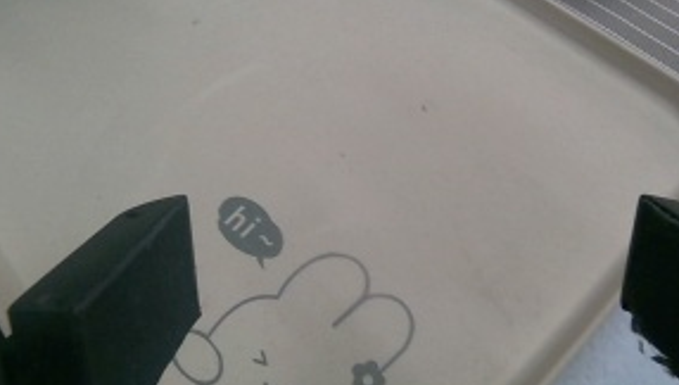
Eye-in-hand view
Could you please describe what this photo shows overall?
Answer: The photo looks down at a pale, off-white surface with a raised edge, printed with a simple grey line drawing and a speech bubble. Two dark gripper fingers come in from the left and right sides. A striped grey area is visible in the top right corner.
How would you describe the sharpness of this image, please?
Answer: Slightly soft and grainy.
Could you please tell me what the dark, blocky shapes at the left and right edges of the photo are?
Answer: They appear to be the fingers of the gripper.
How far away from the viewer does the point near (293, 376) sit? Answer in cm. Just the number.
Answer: 17.4
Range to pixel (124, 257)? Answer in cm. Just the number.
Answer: 7.5
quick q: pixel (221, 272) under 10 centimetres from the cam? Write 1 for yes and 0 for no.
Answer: 0
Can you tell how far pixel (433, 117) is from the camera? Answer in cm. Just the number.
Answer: 22.7
